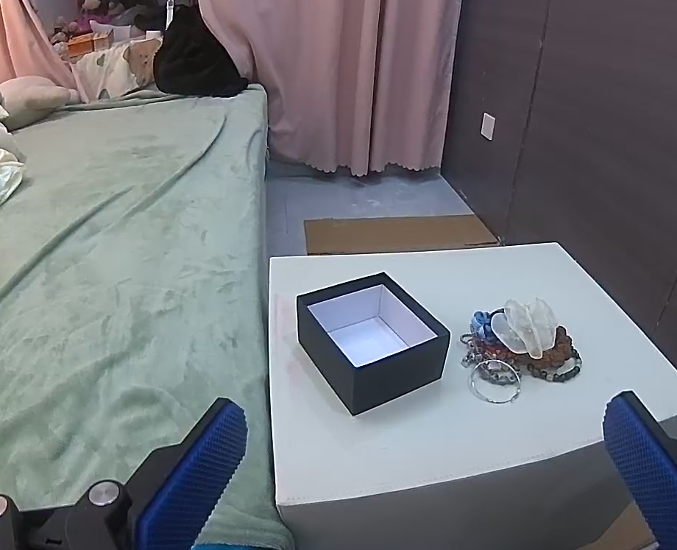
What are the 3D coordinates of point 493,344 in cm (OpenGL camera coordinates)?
(16.2, -7.5, -45.4)

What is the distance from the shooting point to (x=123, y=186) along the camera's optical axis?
84.4 cm

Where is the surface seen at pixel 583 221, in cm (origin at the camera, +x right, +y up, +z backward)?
(64.1, 14.1, -106.3)

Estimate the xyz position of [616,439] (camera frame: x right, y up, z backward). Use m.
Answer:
(0.070, -0.044, -0.095)

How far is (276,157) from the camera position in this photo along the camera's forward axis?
6.477 ft

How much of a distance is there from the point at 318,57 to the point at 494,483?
1730 mm

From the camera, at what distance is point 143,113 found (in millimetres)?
1375

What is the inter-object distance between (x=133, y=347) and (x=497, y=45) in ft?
5.097

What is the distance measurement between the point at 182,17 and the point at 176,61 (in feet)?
1.018

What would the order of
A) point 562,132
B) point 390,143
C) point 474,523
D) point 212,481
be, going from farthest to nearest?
point 390,143 → point 562,132 → point 474,523 → point 212,481

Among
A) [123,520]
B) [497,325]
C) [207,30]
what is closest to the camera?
[123,520]

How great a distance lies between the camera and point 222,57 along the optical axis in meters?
1.526

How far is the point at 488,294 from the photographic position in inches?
21.78

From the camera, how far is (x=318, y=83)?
5.757 feet

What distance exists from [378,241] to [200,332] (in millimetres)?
1144

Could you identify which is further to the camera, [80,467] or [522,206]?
[522,206]

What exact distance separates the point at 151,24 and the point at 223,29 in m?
0.673

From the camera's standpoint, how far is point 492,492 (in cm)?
35.0

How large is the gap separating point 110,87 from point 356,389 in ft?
6.148

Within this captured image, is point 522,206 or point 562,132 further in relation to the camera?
point 522,206

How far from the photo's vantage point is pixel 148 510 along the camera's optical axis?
0.075 meters

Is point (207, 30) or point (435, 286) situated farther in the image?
point (207, 30)

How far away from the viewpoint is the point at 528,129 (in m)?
1.300
